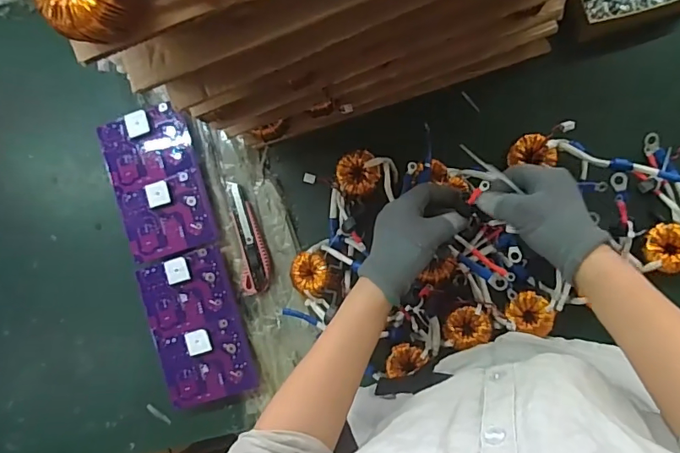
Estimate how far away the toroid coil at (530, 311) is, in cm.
59.4
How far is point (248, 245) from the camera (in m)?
0.652
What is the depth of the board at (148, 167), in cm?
66.2
